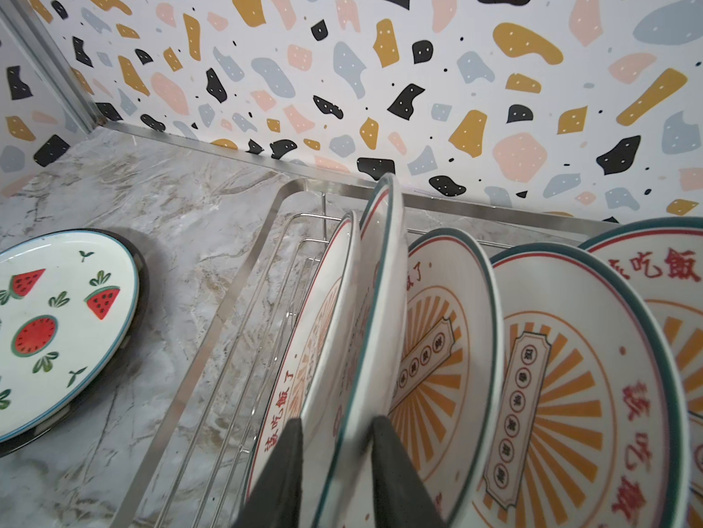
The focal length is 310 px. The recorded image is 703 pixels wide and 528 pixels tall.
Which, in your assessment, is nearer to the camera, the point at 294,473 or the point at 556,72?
the point at 294,473

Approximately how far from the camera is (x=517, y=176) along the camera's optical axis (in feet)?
1.270

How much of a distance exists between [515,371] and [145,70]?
579mm

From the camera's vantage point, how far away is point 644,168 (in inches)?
13.29

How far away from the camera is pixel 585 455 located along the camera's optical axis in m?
0.136

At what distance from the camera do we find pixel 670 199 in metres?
0.352

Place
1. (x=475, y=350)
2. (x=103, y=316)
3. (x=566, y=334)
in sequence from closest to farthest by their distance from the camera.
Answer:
(x=475, y=350), (x=566, y=334), (x=103, y=316)

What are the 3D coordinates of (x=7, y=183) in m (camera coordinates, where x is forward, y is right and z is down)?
(0.455, -0.547, -0.120)

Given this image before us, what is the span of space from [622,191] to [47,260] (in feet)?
2.157

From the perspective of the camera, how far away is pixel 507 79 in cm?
31.5

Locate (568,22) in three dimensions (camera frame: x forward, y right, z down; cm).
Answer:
(27.0, 18.7, -19.6)

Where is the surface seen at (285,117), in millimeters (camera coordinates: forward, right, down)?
(425, -95, -195)

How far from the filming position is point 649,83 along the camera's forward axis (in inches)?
11.19

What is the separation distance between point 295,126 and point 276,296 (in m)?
0.242

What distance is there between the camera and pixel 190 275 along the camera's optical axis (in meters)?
0.343

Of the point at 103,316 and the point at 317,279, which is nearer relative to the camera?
the point at 317,279

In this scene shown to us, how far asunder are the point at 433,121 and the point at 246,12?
24.5 centimetres

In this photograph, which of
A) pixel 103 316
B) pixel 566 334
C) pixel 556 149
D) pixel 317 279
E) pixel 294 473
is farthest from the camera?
pixel 556 149

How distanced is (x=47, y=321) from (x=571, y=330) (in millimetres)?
435

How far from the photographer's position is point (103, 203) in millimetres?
404

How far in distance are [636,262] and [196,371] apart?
0.333 m

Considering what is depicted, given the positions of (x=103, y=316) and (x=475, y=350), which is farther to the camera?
(x=103, y=316)

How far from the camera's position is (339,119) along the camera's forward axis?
1.325 ft
